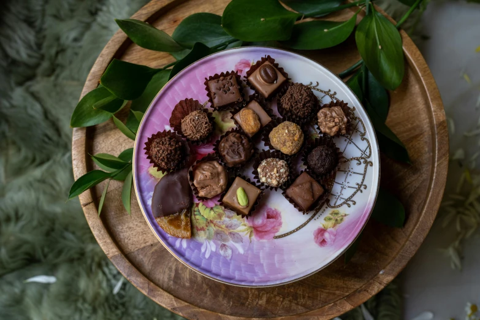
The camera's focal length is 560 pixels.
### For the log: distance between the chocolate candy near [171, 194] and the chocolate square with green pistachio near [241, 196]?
5.8 cm.

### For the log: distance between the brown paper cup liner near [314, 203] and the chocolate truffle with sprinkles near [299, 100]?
8.4 cm.

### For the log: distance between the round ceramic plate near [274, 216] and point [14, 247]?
28.7 cm.

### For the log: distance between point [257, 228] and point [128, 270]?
12.5 cm.

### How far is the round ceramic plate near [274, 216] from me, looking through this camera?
45.6 cm.

